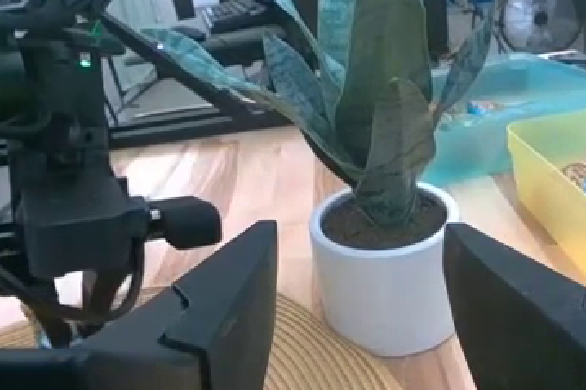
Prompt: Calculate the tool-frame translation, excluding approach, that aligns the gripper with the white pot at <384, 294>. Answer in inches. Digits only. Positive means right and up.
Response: (+1.2, -5.0)

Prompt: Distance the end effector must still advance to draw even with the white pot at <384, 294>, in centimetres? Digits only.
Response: 15.8

